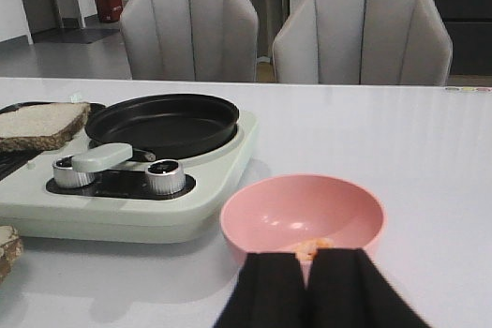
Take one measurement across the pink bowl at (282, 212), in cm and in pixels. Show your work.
Actual size ≈ 13.1 cm
Edges: (220, 221), (383, 212)
Apparent size = √((383 - 220)² + (221 - 212)²) = 163 px
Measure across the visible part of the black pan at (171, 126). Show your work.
Actual size ≈ 15.9 cm
Edges: (85, 126), (235, 126)
Apparent size = 235 - 85 = 150 px
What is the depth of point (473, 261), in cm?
40.7
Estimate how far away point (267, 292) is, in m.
0.095
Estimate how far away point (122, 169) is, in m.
0.441
